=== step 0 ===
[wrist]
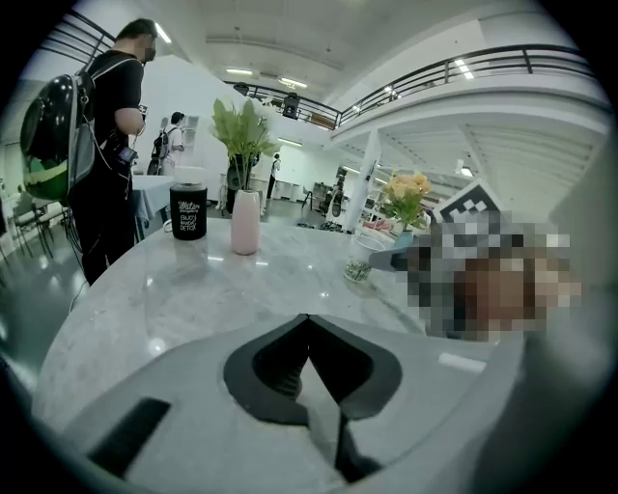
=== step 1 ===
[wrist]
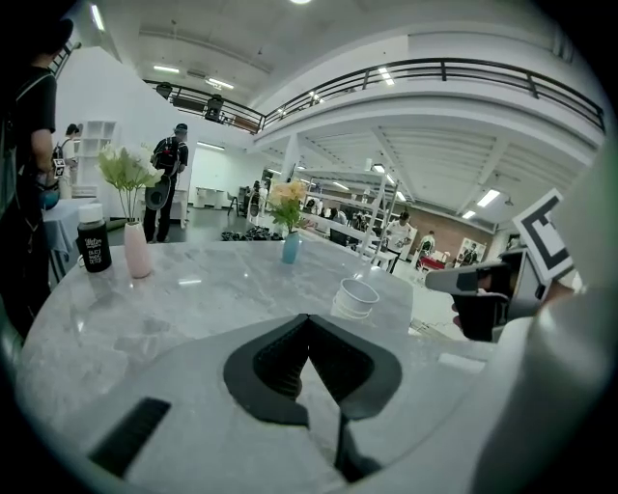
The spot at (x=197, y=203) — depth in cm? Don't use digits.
four hundred four centimetres
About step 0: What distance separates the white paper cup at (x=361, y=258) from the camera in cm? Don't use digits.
twenty-seven centimetres
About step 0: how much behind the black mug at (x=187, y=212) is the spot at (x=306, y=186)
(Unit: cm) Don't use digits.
four hundred eighty-seven centimetres
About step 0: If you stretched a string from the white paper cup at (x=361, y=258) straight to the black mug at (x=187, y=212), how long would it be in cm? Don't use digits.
thirty-six centimetres
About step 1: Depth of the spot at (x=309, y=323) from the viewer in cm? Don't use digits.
nine centimetres
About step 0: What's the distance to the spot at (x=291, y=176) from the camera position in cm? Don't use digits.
four hundred ninety-one centimetres
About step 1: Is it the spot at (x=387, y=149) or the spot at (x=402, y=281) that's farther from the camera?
the spot at (x=387, y=149)
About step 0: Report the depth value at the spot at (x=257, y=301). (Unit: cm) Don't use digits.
nineteen centimetres
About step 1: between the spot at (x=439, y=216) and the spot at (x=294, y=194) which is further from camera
the spot at (x=439, y=216)
